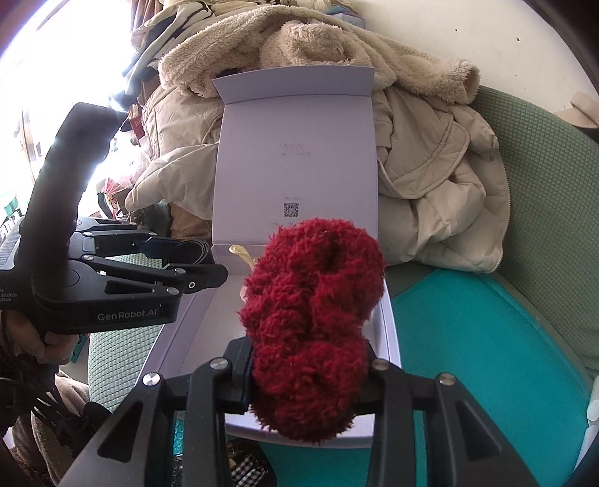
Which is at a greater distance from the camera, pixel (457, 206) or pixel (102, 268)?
Pixel (457, 206)

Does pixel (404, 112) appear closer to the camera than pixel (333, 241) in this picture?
No

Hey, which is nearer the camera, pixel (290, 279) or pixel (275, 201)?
Pixel (290, 279)

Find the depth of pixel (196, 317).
26.1 cm

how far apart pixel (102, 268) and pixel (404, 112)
45.4 cm

